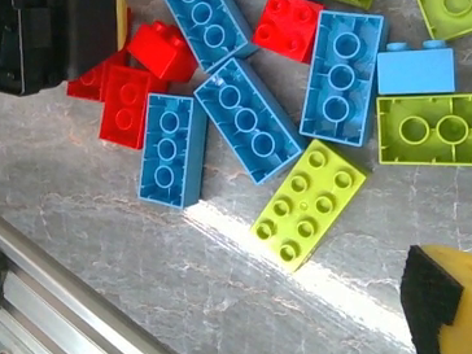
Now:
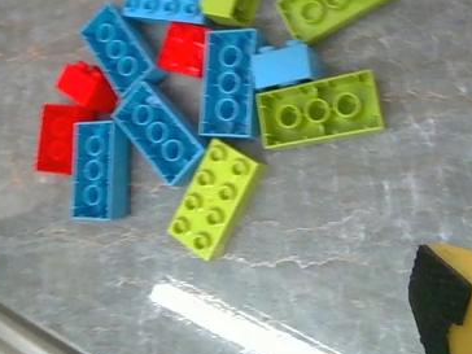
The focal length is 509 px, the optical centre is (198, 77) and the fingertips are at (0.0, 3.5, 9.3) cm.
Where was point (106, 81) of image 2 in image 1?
[188, 49]
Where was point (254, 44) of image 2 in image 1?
[379, 36]
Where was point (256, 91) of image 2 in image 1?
[377, 94]
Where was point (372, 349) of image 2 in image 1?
out of view
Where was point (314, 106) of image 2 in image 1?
[449, 123]
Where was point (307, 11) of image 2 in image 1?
out of view
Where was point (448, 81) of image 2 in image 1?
out of view
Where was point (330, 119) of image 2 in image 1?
[466, 142]
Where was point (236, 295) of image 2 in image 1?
[318, 306]
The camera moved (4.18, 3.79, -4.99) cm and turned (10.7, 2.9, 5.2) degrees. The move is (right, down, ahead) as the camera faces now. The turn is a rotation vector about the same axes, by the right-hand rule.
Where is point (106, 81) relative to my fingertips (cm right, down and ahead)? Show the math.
Match in image 1: (188, 49)
Lens distortion: small
Without the rotation = (188, 49) rotated by (-10.7, -2.9, -5.2) degrees = (164, 147)
Parallax in y = 147 - 81 = 66 px
Pixels from centre = 147 - 77 = 70 px
Depth = (focal length * move down - pixels from centre * move ahead) / parallax = (509 * 3.79 - 70 * (-4.99)) / 66 = (1929.11 - (-349.3)) / 66 = 2278.41 / 66 = 34.5 cm
Right of the camera = (x - centre x) * depth / focal length = (106 - 198) * 34.5 / 509 = -6.2 cm
Down from the camera = (y - centre y) * depth / focal length = (81 - 77) * 34.5 / 509 = 0.3 cm
From the fingertips = (right, down, depth) - fingertips = (-6.2, 0.3, 34.5) - (0.0, 3.5, 9.3) = (-6.2, -3.2, 25.2) cm
Between the fingers? no
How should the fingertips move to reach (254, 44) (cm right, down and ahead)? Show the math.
Match in image 1: (379, 36)
Lens distortion: small
Without the rotation = (379, 36) rotated by (-10.7, -2.9, -5.2) degrees = (350, 116)
Parallax in x = 350 - 254 = 96 px
Pixels from centre = 350 - 198 = 152 px
Depth = (focal length * move right - pixels from centre * move ahead) / parallax = (509 * 4.18 - 152 * (-4.99)) / 96 = (2127.62 - (-758.48)) / 96 = 2886.1 / 96 = 30.1 cm
Right of the camera = (x - centre x) * depth / focal length = (254 - 198) * 30.1 / 509 = 3.3 cm
Down from the camera = (y - centre y) * depth / focal length = (44 - 77) * 30.1 / 509 = -2.0 cm
From the fingertips = (right, down, depth) - fingertips = (3.3, -2.0, 30.1) - (0.0, 3.5, 9.3) = (3.3, -5.5, 20.8) cm
Between the fingers? no
